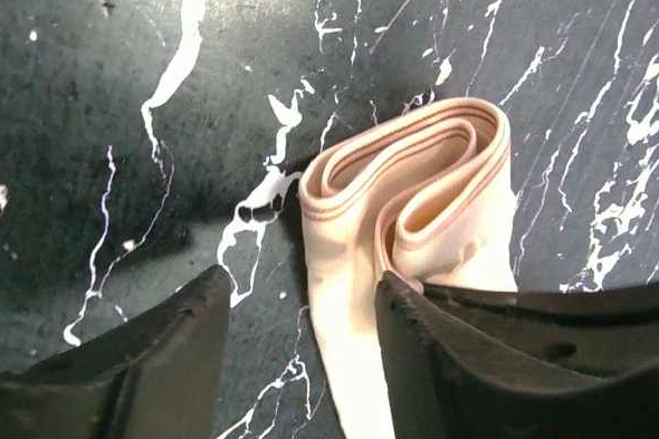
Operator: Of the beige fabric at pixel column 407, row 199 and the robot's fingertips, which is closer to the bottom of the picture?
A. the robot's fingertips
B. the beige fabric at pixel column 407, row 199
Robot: A.
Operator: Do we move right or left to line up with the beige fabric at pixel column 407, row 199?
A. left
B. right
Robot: B.
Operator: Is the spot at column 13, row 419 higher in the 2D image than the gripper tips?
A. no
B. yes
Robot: A.
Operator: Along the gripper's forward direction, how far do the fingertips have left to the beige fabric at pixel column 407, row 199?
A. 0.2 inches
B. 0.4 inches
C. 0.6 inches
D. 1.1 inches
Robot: D.
